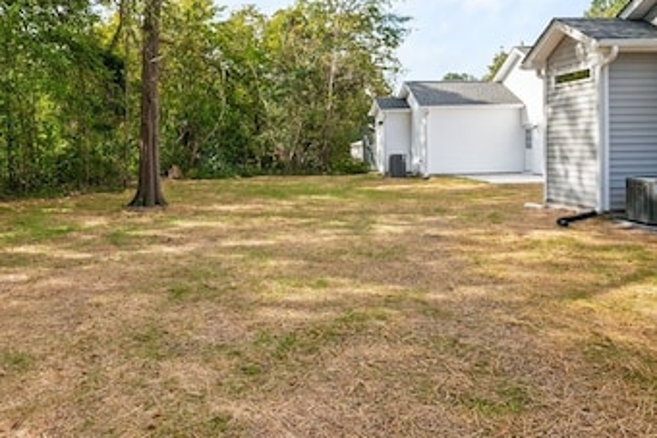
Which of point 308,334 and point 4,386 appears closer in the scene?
point 4,386

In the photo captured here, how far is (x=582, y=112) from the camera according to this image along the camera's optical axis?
958cm

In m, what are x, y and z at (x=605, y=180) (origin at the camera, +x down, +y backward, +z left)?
(-0.71, -9.15, -4.52)

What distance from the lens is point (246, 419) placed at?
2.55 metres

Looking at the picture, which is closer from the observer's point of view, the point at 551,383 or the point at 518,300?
the point at 551,383

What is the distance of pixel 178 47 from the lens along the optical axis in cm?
1215

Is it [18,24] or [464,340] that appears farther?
[18,24]

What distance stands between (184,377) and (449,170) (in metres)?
17.5

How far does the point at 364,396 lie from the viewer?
2828 millimetres

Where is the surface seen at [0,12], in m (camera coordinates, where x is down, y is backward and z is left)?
(-4.95, -11.28, 7.87)

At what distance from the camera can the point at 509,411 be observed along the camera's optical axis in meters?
2.72

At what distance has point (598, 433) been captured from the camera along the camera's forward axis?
8.36ft

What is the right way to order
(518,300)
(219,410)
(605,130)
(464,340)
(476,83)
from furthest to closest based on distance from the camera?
1. (476,83)
2. (605,130)
3. (518,300)
4. (464,340)
5. (219,410)

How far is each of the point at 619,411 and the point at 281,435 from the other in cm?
159

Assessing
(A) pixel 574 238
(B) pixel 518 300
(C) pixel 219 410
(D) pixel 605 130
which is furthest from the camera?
(D) pixel 605 130

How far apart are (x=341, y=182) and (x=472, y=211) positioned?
7861 millimetres

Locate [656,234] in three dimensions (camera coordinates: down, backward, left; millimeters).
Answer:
(139, -7729, -4413)

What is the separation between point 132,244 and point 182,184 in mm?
10285

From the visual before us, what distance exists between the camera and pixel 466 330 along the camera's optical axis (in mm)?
3846

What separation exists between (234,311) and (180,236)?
3.73 m

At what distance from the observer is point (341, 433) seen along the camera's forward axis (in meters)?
2.46

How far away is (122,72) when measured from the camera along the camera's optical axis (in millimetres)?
14299

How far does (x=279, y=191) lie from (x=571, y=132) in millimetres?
7263
